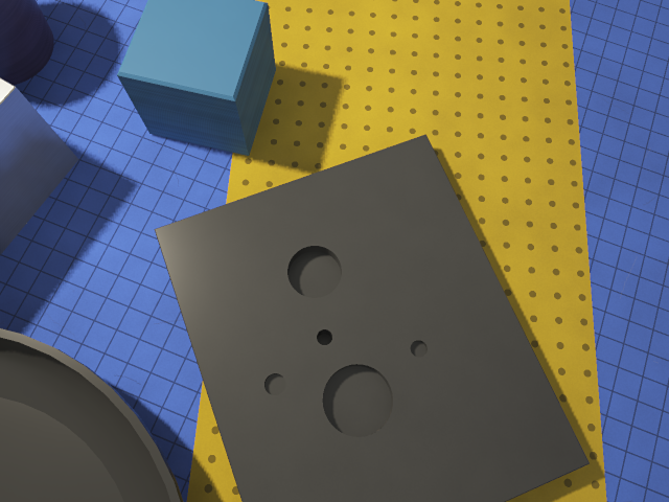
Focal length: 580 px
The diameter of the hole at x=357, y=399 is 3 centimetres.
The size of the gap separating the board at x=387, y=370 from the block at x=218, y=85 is 3 centimetres.
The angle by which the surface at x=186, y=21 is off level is 0°.
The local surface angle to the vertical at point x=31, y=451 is 90°.
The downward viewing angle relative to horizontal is 72°.
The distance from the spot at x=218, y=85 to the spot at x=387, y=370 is 16 centimetres.
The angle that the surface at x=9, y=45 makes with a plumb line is 4°.
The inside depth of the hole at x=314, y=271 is 1 centimetre.
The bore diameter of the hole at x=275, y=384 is 1 centimetre.
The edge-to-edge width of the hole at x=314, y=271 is 3 centimetres.
